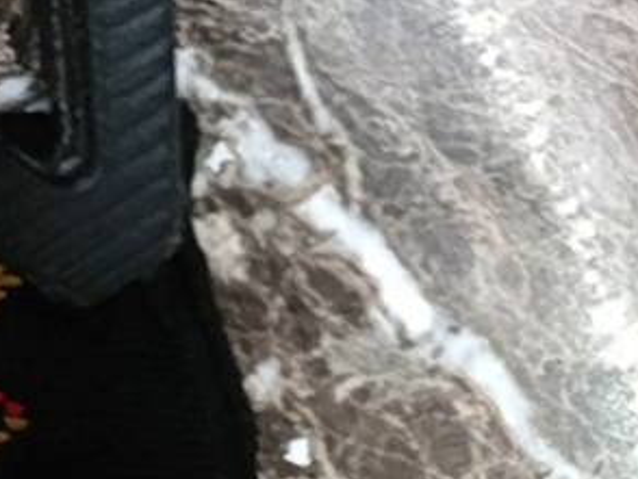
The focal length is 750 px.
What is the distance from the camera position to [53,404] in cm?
9.4

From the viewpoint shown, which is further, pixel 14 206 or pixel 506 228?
pixel 506 228

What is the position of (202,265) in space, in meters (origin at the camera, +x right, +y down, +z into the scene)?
(-0.015, 0.003, 0.098)

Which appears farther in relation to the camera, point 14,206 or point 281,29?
point 281,29

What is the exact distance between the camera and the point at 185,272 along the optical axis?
9.6cm

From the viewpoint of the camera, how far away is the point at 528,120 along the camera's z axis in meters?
0.099

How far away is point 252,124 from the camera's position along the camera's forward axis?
97mm

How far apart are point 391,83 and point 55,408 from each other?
0.062 meters

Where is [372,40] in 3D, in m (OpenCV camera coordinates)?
(0.008, -0.026, 0.097)

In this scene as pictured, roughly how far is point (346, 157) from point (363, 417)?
0.035m

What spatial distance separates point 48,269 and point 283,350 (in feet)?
0.117

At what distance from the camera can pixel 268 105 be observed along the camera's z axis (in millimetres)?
97

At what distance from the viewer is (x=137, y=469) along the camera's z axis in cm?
9.5

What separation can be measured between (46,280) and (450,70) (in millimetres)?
58

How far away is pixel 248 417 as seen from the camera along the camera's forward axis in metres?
0.099

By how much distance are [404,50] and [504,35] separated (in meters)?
0.014

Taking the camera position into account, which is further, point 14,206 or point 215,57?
point 215,57

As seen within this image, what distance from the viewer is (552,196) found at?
99 millimetres

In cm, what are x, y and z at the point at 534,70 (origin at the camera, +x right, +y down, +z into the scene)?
(3.0, -2.2, 9.8)

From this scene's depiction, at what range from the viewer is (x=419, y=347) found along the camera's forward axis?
0.328 ft
